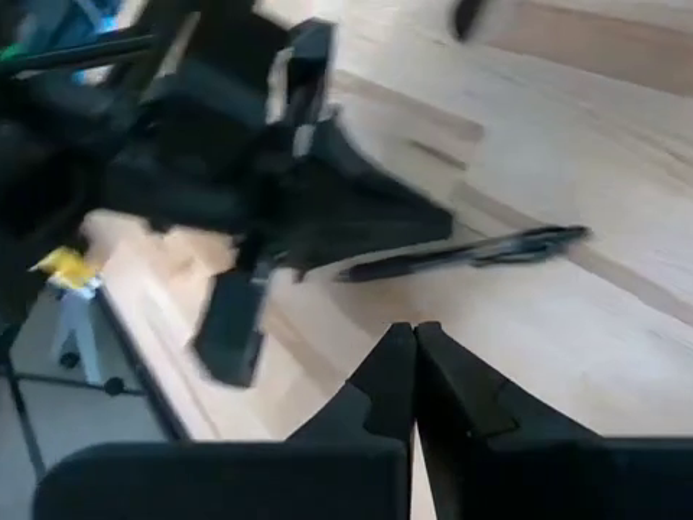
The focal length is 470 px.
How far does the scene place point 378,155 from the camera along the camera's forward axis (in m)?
0.29

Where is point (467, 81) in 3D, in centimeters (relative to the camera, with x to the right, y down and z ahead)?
(7.1, -10.4, 26.9)

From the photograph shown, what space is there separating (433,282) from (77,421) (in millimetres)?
2029

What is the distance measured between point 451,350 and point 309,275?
0.727ft

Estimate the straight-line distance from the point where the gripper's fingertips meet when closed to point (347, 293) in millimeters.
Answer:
174

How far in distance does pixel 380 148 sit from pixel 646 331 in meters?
0.18

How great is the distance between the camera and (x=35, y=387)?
2.13 meters

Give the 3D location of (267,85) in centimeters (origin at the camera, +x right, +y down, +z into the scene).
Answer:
(-2.7, -6.0, 16.1)

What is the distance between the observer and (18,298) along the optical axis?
0.16 metres

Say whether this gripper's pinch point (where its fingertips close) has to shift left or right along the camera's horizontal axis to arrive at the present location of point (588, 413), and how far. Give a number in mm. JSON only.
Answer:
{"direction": "right", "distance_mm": 85}

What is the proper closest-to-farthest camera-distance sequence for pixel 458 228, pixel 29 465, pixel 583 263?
1. pixel 583 263
2. pixel 458 228
3. pixel 29 465

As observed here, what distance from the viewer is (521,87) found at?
24.7 cm

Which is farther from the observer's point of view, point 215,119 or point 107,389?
point 107,389

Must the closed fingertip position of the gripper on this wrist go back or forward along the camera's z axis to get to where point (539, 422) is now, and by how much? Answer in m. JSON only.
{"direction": "back", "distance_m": 0.048}

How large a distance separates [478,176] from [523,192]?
1.07 inches

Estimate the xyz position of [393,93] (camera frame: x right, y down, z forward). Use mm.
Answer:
(31, -108, 301)

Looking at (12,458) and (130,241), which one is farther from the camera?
(12,458)

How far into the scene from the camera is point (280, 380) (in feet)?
0.97

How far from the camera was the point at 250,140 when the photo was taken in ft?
0.59

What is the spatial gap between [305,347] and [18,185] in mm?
173

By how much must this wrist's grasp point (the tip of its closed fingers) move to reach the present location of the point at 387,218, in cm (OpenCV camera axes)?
(0.3, -3.8, 10.7)

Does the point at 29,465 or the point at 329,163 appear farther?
the point at 29,465

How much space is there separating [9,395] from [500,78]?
2.71m

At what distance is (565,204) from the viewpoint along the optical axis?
21.8 centimetres

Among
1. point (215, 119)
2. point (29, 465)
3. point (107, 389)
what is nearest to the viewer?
point (215, 119)

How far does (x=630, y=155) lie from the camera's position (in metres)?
0.20

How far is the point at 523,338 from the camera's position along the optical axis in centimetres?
21.3
